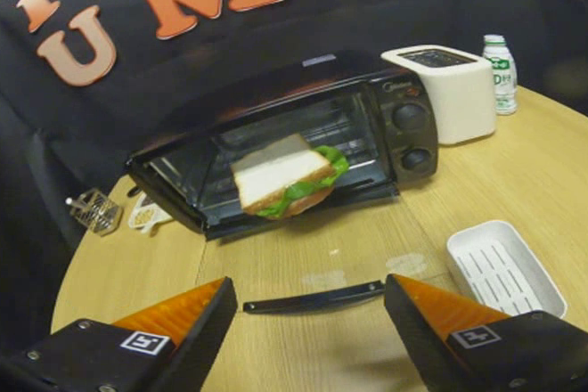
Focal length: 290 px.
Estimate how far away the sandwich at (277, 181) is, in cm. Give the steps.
Real span: about 12.5 cm
Edge pixels: (240, 199), (340, 152)
Span in the image = sqrt((340 - 240)^2 + (199 - 152)^2) = 110 px
Distance from the camera = focal length * real span / span in the image = 290 * 12.5 / 110 = 33.0 cm
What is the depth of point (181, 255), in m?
0.433
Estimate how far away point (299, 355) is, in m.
0.250
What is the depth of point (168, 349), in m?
0.072
